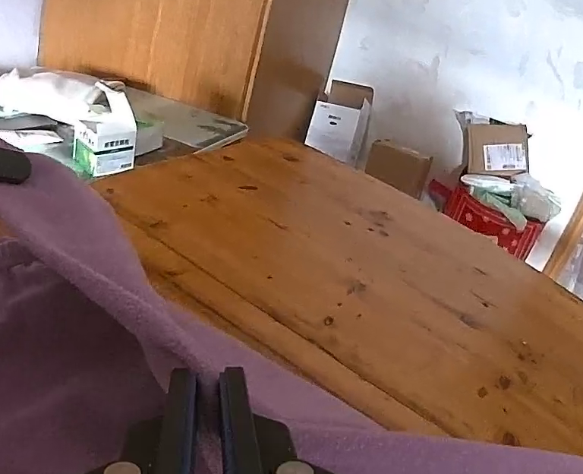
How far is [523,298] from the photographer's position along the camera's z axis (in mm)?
499

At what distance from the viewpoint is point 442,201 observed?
4.781 feet

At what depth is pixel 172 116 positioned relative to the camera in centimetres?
103.4

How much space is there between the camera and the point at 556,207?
122.7 cm

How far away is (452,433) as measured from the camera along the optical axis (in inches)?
11.52

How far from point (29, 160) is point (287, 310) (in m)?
0.219

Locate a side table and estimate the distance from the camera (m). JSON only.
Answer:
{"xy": [197, 119], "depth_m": 1.054}

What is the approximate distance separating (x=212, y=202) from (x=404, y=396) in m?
0.273

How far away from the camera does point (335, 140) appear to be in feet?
4.829

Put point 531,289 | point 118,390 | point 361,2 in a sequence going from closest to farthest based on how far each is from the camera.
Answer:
point 118,390
point 531,289
point 361,2

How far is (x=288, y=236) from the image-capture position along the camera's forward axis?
0.457 meters

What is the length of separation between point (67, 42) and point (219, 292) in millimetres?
1277

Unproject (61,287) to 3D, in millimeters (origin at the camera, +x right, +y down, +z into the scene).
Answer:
(-149, 33, 275)

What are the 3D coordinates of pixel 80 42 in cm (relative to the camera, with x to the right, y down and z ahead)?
(-61.6, -60.4, 122.1)

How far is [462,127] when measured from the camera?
1380 millimetres

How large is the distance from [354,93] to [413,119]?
8.35 inches

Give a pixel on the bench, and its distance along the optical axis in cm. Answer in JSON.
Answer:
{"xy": [363, 273], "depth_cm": 43.6}

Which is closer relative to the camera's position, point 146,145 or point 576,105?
point 146,145

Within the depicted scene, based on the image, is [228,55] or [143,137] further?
[228,55]
